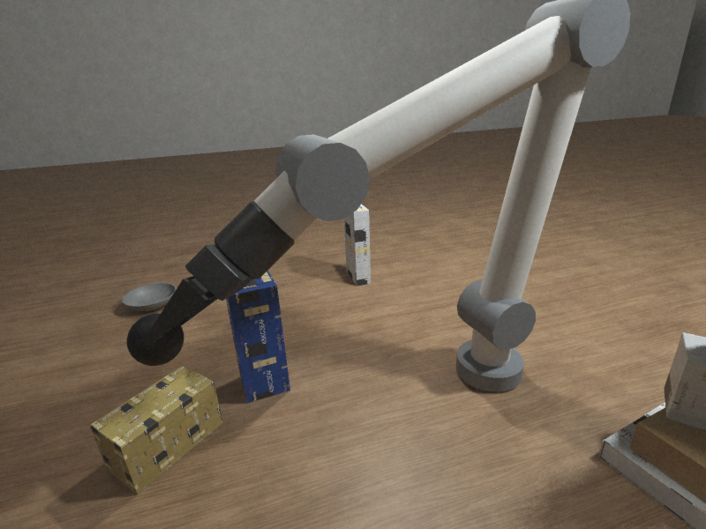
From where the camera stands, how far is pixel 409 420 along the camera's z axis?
1.950ft

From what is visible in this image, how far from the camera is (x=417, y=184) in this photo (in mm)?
1923

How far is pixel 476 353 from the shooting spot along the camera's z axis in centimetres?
65.3

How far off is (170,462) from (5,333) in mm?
593

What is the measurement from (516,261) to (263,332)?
0.377 m

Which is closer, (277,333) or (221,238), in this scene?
(221,238)

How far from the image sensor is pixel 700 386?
456mm

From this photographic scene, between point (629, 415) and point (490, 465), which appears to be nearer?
point (490, 465)

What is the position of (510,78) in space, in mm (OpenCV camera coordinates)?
(177, -209, 464)

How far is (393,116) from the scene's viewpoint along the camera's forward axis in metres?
0.438

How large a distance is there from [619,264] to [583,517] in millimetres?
773

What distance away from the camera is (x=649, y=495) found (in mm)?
475

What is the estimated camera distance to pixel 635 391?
0.631 m

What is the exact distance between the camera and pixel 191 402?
21.55 inches

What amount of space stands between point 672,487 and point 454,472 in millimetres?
234

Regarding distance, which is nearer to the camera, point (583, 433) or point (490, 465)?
point (490, 465)

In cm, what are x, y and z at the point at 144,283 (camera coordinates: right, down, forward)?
(-53.4, 4.9, 105.5)
